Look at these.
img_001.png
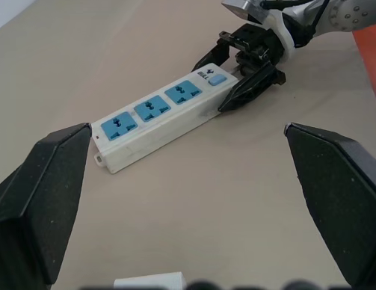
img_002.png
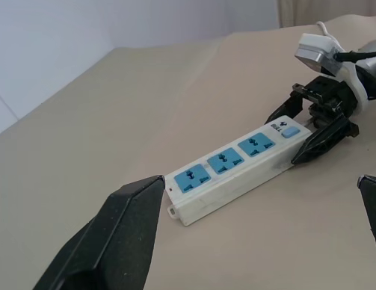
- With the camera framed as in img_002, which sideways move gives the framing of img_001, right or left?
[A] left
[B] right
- B
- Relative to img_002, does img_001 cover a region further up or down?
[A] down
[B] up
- A
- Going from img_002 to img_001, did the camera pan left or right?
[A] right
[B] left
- A
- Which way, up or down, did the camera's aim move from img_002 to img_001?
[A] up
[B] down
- B
